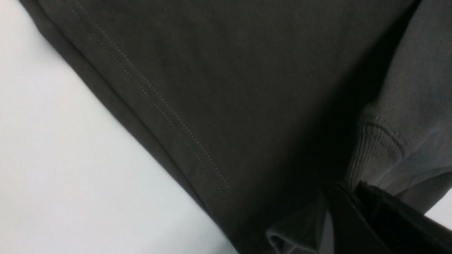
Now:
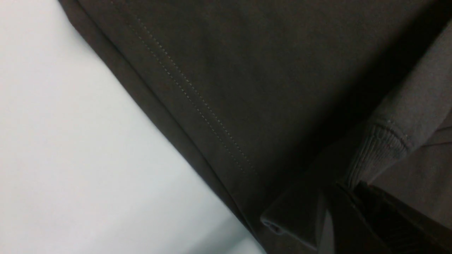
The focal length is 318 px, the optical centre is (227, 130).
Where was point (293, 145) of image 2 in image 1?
[242, 133]
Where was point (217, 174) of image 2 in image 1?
[176, 162]
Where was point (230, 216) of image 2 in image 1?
[189, 200]
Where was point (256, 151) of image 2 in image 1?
[210, 139]
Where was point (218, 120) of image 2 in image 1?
[174, 112]
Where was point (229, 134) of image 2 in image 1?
[185, 125]
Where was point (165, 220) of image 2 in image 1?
[129, 207]
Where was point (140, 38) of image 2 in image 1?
[101, 44]
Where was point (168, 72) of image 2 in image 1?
[127, 72]
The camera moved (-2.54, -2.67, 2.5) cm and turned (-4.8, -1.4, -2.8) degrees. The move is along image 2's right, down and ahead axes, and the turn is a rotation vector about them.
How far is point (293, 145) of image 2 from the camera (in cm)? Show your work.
Match in image 1: (242, 133)
Lens distortion: small
With the camera's turn undone = (242, 133) rotated by (4.8, 1.4, 2.8) degrees = (250, 107)
Shift in x = 250 - 293 = -43 px
Pixels from centre = 250 - 227 = 23 px
Depth = (focal length × move right - pixels from centre × move ahead) / shift = (318 × (-2.54) - 23 × 2.5) / (-43) = (-807.72 - 57.5) / (-43) = -865.22 / (-43) = 20.1 cm
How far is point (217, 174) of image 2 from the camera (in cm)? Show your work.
Match in image 1: (176, 162)
Lens distortion: small
With the camera's turn undone = (176, 162) rotated by (4.8, 1.4, 2.8) degrees = (183, 133)
Shift in y = 133 - 174 = -41 px
Pixels from centre = 133 - 130 = 3 px
Depth = (focal length × move down - pixels from centre × move ahead) / shift = (318 × (-2.67) - 3 × 2.5) / (-41) = (-849.06 - 7.5) / (-41) = -856.56 / (-41) = 20.9 cm
